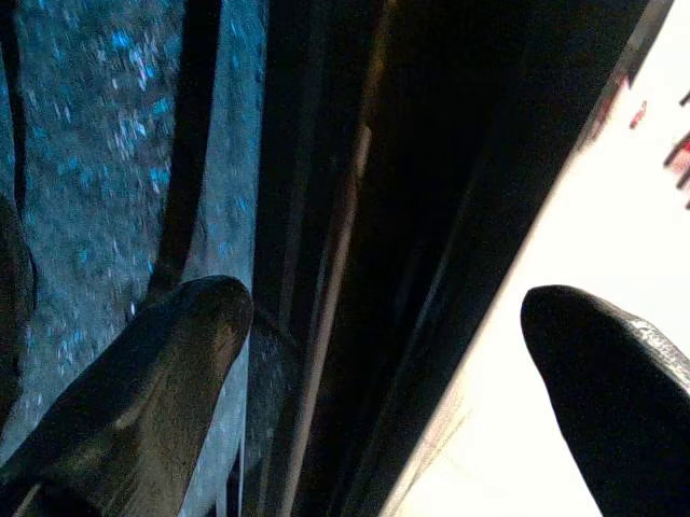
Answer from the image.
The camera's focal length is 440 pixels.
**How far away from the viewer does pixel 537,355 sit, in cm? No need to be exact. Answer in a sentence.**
The depth of pixel 537,355 is 10 centimetres.

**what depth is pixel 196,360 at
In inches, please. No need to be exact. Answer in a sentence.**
In camera coordinates, pixel 196,360 has a depth of 3 inches.

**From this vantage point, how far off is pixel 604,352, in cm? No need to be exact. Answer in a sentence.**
Pixel 604,352 appears at a camera distance of 8 centimetres.

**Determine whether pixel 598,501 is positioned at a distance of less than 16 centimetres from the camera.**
Yes.

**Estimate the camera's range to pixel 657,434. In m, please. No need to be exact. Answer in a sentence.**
The camera is separated from pixel 657,434 by 0.06 metres.

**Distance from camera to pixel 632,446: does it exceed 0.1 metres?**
No.

